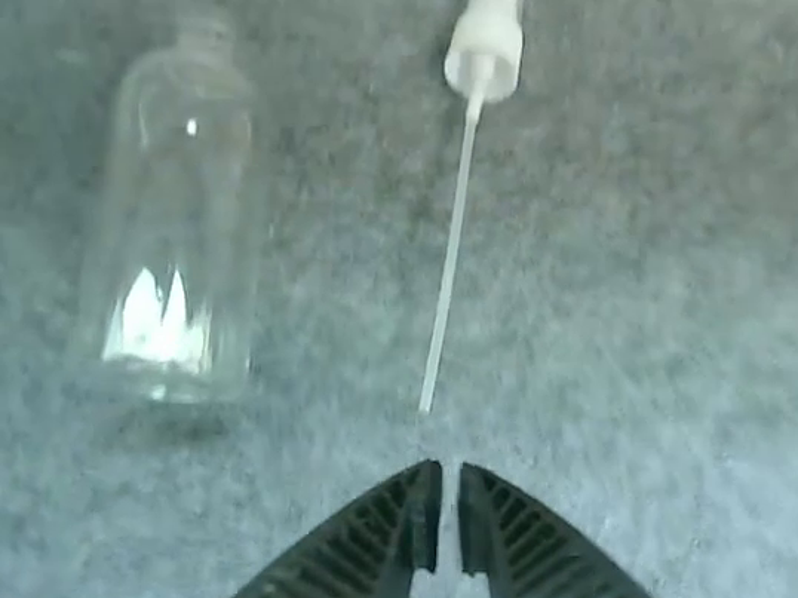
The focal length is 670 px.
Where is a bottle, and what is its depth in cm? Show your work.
Position in the image: (172, 224)
Opposite edges: (101, 194), (258, 212)
Apparent size = sqrt((258 - 101)^2 + (212 - 194)^2) = 158 px
Actual size: about 5.0 cm
Depth = focal length * actual size / apparent size = 670 * 5.0 / 158 = 21.2 cm
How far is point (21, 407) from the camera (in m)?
0.196
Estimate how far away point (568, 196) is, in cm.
21.8
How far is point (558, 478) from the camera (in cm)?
19.7
